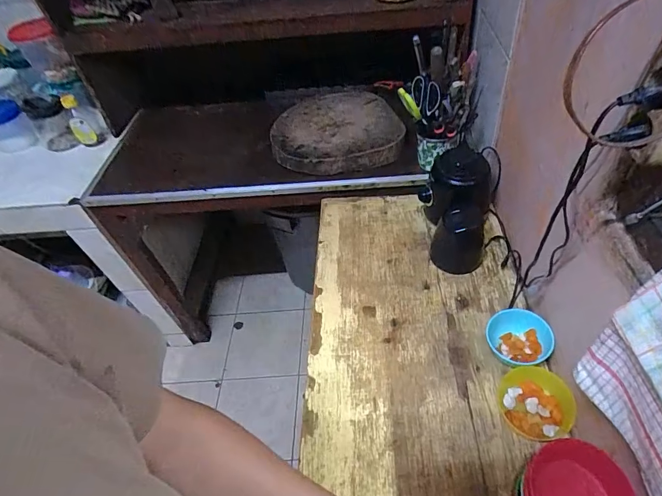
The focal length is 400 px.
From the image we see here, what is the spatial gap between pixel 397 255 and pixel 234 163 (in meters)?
0.799

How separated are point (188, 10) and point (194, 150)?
46.9cm

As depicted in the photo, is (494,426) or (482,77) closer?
(494,426)

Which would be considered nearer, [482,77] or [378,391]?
[378,391]

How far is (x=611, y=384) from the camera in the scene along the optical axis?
1.508ft

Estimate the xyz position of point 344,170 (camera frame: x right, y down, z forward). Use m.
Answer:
(0.042, -0.215, 1.111)

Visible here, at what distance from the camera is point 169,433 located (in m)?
0.392

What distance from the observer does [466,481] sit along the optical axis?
1.984 ft

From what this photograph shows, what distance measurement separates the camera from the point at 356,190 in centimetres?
108.9

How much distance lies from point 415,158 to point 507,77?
0.302m

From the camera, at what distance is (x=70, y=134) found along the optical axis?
1390 mm

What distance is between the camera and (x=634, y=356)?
1.321 ft

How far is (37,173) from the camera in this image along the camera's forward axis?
143.6cm

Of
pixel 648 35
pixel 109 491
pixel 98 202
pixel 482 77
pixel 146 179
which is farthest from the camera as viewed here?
pixel 146 179

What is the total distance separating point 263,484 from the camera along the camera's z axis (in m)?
0.416

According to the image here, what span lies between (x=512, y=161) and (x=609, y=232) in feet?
1.461

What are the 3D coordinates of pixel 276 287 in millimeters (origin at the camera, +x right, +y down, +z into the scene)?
(-243, 181, 1860)

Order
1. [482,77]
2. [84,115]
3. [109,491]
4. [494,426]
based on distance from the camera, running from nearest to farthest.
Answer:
[109,491]
[494,426]
[482,77]
[84,115]

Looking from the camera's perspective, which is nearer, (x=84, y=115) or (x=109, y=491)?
(x=109, y=491)

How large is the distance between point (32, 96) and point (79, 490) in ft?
5.097

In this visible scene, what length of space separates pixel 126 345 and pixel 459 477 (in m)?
0.527

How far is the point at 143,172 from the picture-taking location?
62.39 inches

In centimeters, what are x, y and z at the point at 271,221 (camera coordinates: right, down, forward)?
(-20.1, -9.2, 141.9)
